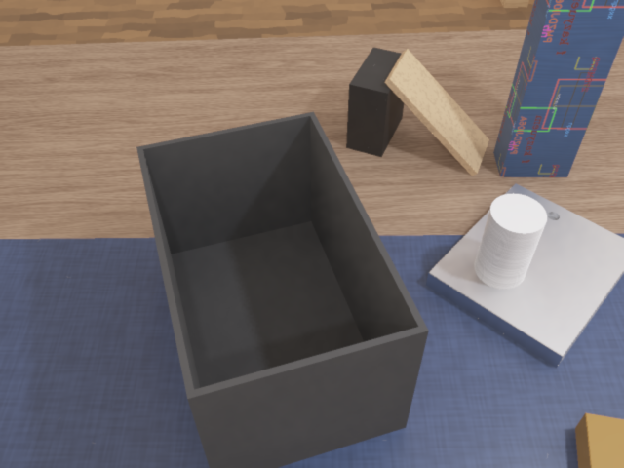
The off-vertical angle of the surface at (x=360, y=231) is 0 degrees.
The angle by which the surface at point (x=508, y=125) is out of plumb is 0 degrees.
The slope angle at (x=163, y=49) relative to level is 0 degrees.
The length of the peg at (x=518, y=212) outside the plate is 66 millimeters.
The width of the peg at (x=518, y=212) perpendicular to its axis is 41 millimeters.
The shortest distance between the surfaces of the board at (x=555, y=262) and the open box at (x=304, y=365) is 66 millimeters.
